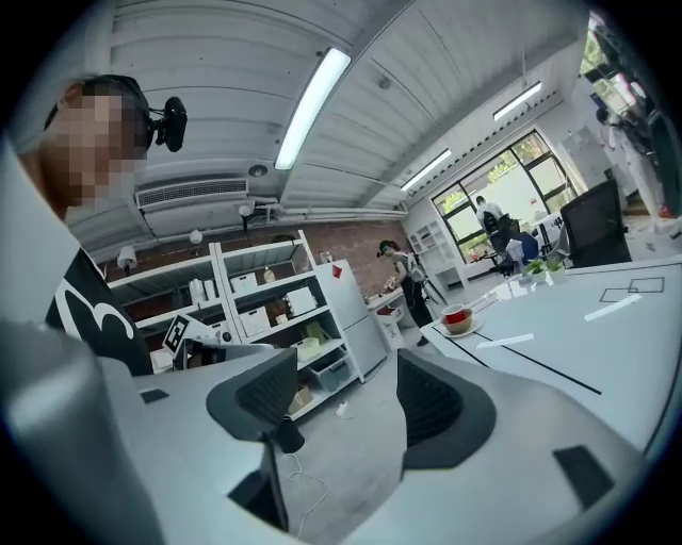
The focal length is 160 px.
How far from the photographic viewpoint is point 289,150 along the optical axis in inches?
50.97

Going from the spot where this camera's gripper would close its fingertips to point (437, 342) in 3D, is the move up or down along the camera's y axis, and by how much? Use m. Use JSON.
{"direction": "down", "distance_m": 0.183}

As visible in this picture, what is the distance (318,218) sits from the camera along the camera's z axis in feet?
9.21

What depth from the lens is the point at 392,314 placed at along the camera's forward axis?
2.14m

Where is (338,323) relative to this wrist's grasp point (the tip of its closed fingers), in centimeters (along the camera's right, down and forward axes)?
(-3.3, 51.6, 168.1)

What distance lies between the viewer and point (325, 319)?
196.8 centimetres

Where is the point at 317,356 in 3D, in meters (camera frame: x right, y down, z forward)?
(-0.254, 0.853, 1.542)

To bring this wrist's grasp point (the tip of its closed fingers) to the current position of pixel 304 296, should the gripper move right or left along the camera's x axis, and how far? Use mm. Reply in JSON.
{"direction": "left", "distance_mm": 399}

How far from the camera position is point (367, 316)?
2138 mm

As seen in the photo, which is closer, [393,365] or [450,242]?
[393,365]

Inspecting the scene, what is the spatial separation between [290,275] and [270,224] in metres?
0.86

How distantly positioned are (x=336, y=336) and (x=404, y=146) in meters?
3.17

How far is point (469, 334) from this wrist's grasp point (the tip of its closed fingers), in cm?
53.0

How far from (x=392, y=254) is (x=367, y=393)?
64.76 inches

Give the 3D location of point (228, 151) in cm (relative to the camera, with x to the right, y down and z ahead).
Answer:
(-123.6, -132.9, 130.0)

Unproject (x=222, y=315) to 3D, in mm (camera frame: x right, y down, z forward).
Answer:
(-1380, 492, 1588)

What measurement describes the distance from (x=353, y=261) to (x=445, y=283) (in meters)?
2.89

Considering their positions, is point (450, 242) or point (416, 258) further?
point (450, 242)

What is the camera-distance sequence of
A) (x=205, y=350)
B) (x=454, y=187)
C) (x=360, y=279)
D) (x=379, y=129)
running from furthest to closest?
(x=454, y=187)
(x=360, y=279)
(x=379, y=129)
(x=205, y=350)

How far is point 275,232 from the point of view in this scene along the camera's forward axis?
8.154 ft

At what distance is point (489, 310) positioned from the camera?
18.58 inches

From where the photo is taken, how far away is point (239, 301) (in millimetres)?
1547

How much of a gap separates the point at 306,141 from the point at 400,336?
2.96 meters

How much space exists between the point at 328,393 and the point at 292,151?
2.41 m

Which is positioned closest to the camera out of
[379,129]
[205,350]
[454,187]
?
[205,350]

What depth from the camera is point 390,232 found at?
14.213 ft

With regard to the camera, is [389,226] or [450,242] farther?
[389,226]
